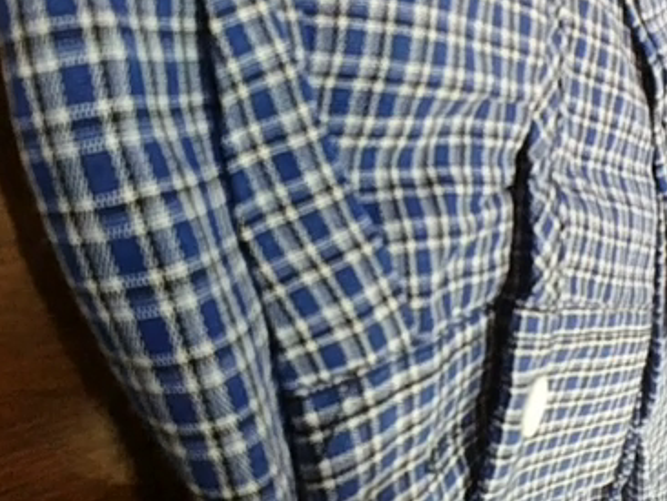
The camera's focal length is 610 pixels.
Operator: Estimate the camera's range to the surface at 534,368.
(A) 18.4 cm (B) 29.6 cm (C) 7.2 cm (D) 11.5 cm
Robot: (D) 11.5 cm
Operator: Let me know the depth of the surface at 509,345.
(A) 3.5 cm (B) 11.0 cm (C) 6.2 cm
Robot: (B) 11.0 cm
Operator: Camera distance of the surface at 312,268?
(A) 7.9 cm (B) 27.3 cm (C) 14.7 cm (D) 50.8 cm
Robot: (A) 7.9 cm
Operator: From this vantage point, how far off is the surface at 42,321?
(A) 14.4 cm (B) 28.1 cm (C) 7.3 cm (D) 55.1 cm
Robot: (C) 7.3 cm
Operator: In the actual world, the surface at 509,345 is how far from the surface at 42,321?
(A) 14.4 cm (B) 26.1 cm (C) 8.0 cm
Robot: (C) 8.0 cm
